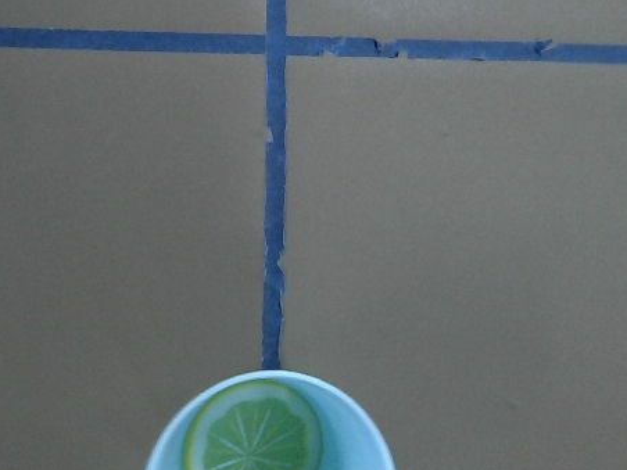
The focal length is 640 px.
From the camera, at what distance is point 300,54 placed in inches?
11.79

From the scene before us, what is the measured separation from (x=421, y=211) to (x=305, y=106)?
7.2 cm

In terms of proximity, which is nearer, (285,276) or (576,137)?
(285,276)

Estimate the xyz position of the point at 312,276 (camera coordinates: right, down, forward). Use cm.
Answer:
(0.0, 1.9, 28.9)

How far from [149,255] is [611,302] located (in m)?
0.210

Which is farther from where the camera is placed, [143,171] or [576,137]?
[576,137]

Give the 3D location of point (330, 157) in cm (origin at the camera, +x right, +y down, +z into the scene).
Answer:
(0.8, -3.6, 29.6)

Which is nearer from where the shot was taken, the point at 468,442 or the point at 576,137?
the point at 468,442

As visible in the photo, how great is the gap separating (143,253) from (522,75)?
0.197m

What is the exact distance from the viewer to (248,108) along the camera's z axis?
0.294 metres

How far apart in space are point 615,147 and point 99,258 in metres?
0.246

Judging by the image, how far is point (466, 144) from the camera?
30.5cm

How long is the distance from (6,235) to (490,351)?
22.0cm

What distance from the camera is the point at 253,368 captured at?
28.2 centimetres

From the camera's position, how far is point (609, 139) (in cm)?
31.4

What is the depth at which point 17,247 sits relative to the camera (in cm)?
27.4

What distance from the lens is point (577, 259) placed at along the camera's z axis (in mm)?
306

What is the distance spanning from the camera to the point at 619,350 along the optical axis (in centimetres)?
30.3

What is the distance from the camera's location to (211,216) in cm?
28.6

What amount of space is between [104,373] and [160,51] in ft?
0.483

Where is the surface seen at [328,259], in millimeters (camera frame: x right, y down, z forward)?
(6, 11, 291)
